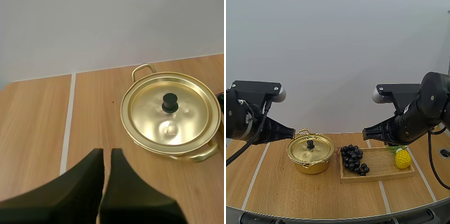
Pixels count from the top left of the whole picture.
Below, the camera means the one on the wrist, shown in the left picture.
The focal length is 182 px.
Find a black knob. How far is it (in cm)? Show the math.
Position in the image: (170, 103)
Edge pixels: (170, 93), (170, 113)
Apparent size = 113 - 93 = 20 px
Real size ≈ 3.4 cm
Depth = focal length · real size / apparent size = 182 · 3.4 / 20 = 30.9 cm
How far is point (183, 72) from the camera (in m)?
0.461
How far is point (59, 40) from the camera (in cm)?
41.7
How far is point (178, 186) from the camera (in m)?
0.314
